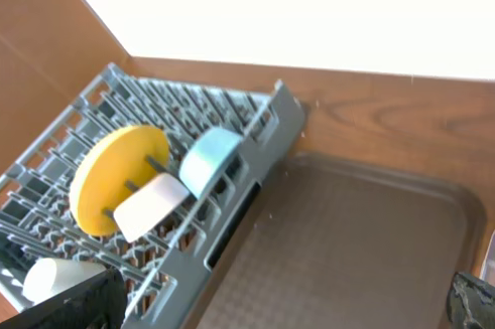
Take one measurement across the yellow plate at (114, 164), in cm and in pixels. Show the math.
Physical span: about 16.6 cm
Edge pixels: (77, 223), (151, 127)
Span in the image = sqrt((151 - 77)^2 + (223 - 127)^2) = 121 px
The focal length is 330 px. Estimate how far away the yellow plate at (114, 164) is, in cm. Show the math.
Distance = focal length * physical span / span in the image = 330 * 16.6 / 121 = 45.3 cm
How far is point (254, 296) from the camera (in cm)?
43.6
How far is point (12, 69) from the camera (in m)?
0.767
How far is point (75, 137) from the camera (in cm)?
70.8
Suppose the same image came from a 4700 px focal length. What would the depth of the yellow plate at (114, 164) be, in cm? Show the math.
Distance = focal length * physical span / span in the image = 4700 * 16.6 / 121 = 644.8 cm
